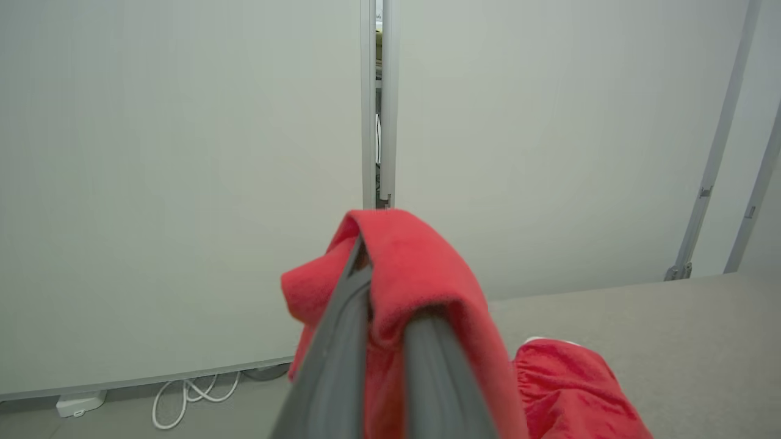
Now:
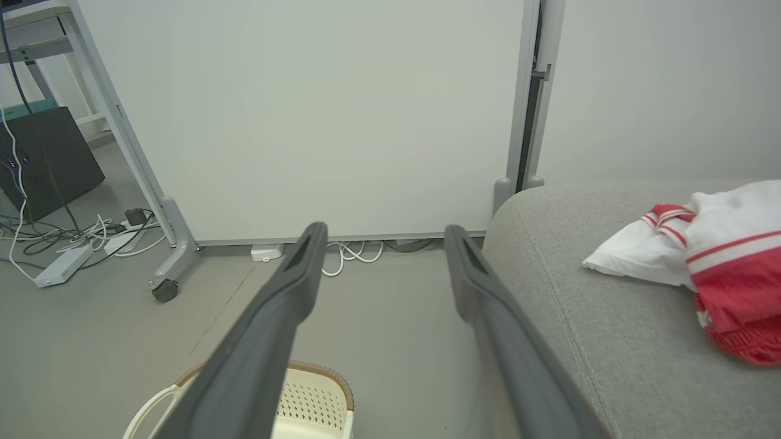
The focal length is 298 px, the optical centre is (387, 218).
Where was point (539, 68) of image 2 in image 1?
[382, 195]
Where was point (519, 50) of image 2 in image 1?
[361, 183]
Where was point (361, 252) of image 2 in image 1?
[211, 388]
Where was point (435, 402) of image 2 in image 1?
out of view
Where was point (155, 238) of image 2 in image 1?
out of view
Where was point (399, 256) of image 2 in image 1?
[258, 387]
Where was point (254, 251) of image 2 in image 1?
[61, 403]
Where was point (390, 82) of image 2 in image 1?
[234, 209]
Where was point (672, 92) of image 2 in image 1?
[490, 214]
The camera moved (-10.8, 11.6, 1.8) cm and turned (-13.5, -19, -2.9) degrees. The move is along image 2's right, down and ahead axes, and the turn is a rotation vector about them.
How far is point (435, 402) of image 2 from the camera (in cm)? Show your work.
Same point in image 1: out of view, so can't triangulate
Estimated depth ≈ 54.1 cm
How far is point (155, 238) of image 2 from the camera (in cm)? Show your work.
Same point in image 1: out of view, so can't triangulate
Estimated depth ≈ 115.0 cm
